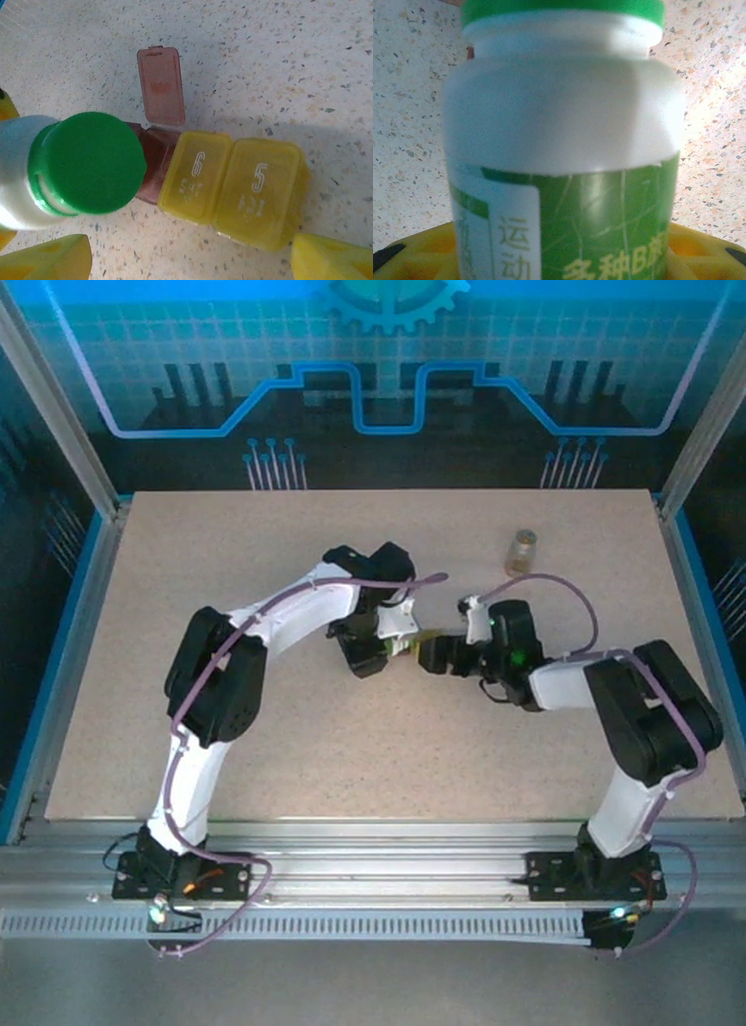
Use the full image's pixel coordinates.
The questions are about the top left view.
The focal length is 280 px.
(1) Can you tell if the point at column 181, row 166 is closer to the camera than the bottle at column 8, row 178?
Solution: nope
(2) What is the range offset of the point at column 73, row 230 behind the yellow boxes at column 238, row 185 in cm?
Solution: Just about 8.2 cm.
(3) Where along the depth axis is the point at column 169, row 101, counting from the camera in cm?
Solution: Depth: 14.0 cm.
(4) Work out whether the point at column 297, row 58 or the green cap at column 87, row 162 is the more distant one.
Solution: the point at column 297, row 58
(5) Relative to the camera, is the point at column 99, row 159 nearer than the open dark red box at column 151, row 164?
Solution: yep
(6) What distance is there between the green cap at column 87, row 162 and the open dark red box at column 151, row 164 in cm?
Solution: That's roughly 4.2 cm.
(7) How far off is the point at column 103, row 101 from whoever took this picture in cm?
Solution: Roughly 22.8 cm from the viewpoint.
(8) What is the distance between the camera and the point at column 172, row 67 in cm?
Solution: That's 13.3 cm.
